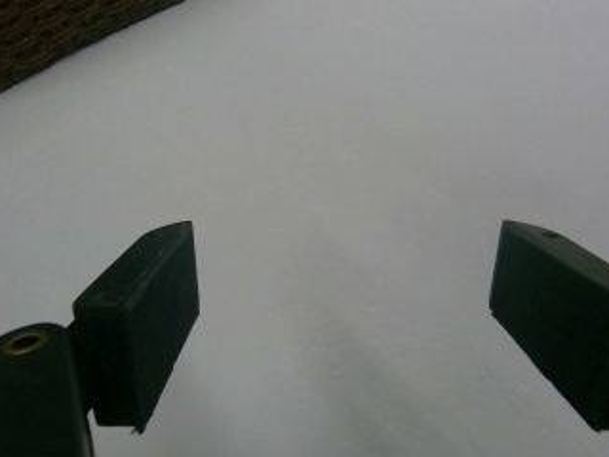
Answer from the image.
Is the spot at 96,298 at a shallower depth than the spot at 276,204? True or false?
True
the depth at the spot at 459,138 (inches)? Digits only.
8.9
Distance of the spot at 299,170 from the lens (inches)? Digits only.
9.1
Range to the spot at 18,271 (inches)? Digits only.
8.7
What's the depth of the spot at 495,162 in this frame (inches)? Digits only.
8.4
